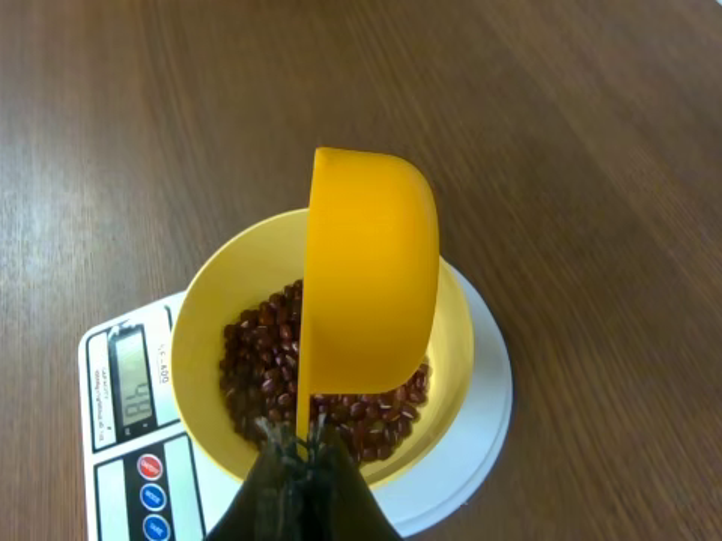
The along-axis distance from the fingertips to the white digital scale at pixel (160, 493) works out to 96 millimeters.
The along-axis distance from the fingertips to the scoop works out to 20 millimeters.
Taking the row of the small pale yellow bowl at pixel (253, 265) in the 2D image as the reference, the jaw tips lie below it.
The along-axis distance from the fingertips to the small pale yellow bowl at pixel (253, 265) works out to 134 millimeters.
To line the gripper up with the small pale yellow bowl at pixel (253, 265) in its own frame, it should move 28 millimeters left and 21 millimeters down.
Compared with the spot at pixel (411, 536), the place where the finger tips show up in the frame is higher.
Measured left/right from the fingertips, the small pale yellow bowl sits 28 millimeters left.
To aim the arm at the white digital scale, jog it 74 millimeters left and 124 millimeters down.
